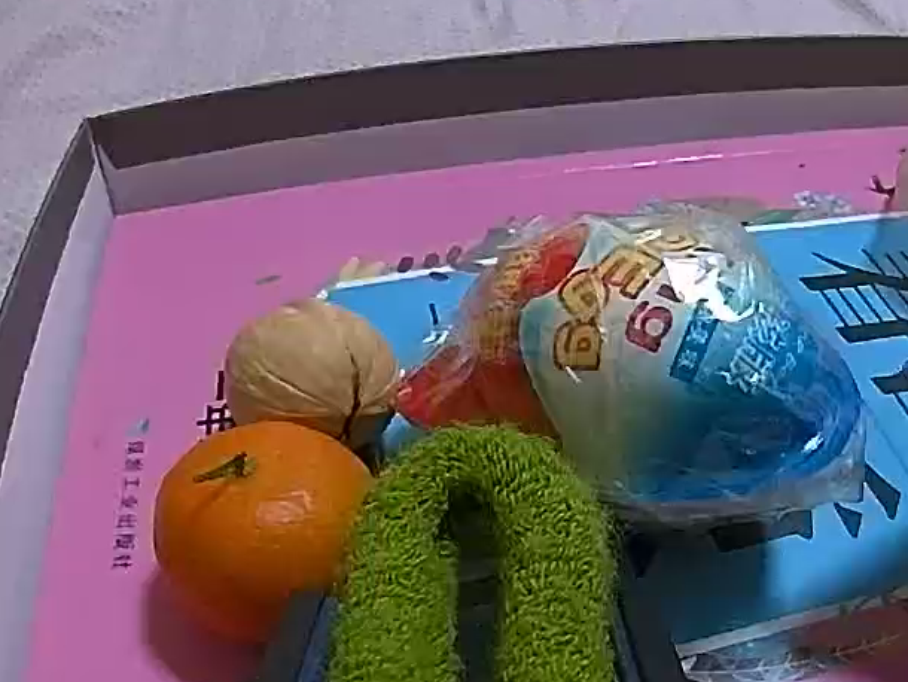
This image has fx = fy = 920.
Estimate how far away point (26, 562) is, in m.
0.152
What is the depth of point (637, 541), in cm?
15.7
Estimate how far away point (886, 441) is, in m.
0.173
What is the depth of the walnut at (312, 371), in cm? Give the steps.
Physical size: about 3.2 cm
Edge pixels: (228, 348), (393, 394)
Size in pixels = sqrt((393 - 228)^2 + (394 - 348)^2) = 171 px
Distance from the camera = focal length * physical size / size in pixels = 920 * 3.2 / 171 = 17.2 cm
